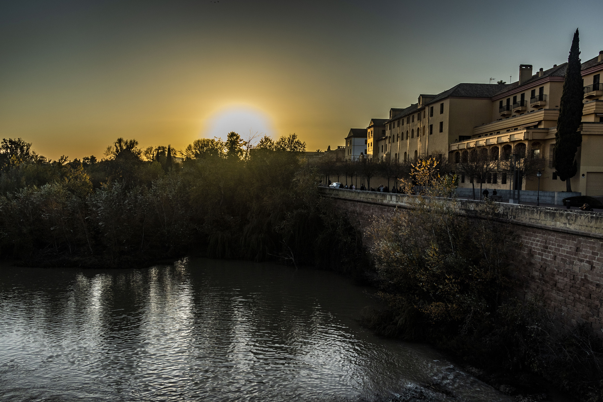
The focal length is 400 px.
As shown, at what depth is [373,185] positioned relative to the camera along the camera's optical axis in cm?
6756

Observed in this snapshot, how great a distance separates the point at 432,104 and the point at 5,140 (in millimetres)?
79581

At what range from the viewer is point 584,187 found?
35.4 m

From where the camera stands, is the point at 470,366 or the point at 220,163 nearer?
the point at 470,366

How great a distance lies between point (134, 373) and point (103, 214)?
19.6 meters

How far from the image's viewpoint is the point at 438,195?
17688 mm

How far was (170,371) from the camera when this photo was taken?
13.3 metres

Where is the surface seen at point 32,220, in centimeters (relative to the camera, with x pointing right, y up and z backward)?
(-2119, -157, -3170)

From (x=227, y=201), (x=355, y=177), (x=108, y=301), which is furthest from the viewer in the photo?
(x=355, y=177)

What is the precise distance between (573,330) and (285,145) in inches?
1131

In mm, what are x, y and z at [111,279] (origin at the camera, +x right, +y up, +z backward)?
(-12340, -5098, -26219)

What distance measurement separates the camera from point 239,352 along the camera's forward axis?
14.9 meters

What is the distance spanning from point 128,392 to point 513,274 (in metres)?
13.4

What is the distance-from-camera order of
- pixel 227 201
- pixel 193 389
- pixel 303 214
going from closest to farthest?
pixel 193 389
pixel 303 214
pixel 227 201

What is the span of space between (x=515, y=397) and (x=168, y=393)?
10.0 m

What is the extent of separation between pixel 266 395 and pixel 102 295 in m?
14.4

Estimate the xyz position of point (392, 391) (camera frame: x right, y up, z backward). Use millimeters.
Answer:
(2746, -5711, -12109)

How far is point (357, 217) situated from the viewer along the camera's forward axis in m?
28.3

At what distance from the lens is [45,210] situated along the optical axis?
31.4 metres

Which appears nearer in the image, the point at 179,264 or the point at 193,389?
the point at 193,389

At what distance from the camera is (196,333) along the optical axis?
16656 millimetres

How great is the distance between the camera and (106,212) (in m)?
29.8

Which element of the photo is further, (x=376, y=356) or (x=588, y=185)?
(x=588, y=185)
